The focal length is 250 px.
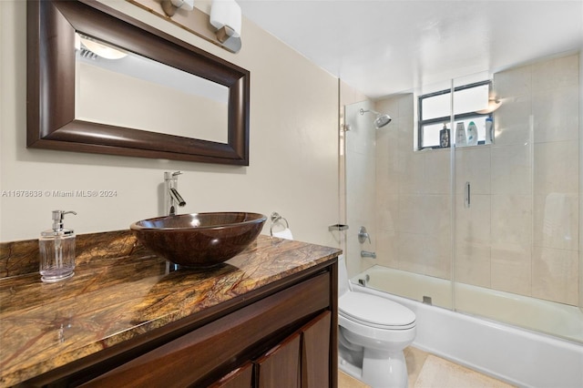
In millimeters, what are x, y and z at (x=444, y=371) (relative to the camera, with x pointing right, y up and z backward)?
(1028, -1187, -1661)

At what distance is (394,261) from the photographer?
262 centimetres

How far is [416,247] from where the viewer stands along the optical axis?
8.21ft

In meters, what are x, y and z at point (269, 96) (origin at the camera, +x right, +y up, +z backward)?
(-0.13, 0.58, -1.46)

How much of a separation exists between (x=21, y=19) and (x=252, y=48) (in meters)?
0.92

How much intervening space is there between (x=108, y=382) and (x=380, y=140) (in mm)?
2741

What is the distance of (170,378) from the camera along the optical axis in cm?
47

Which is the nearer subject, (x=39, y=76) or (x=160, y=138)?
(x=39, y=76)

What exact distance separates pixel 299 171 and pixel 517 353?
1.80 m

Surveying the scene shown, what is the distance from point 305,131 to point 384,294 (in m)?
1.57

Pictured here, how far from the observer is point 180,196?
104cm

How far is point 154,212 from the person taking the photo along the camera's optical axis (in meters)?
0.99

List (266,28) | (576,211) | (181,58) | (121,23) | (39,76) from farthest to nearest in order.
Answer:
(576,211), (266,28), (181,58), (121,23), (39,76)

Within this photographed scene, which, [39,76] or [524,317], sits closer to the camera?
[39,76]

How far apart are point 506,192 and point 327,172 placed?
61.0 inches

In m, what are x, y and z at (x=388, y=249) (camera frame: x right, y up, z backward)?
(1.04, -0.59, -2.66)

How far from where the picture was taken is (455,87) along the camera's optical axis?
2.26 meters

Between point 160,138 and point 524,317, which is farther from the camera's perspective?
point 524,317

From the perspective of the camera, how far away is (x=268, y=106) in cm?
146

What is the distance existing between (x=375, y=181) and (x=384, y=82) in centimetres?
100

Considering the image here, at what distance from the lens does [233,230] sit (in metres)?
0.66

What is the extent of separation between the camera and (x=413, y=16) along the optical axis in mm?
1392

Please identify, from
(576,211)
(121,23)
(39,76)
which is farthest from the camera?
(576,211)
